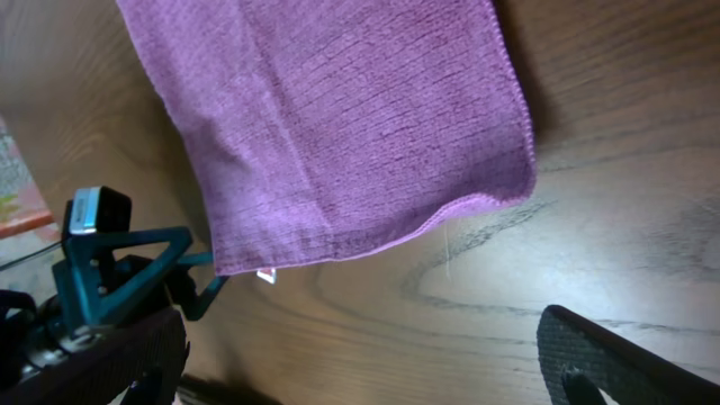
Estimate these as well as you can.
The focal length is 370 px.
(1) Teleop question: on the wrist feed, do I drive up or down to aim at the purple cloth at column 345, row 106?
Solution: Up.
(2) How far ahead of your fingertips is the purple cloth, counting only the way the gripper faces in m? Roughly is fine.
Solution: 0.15 metres.
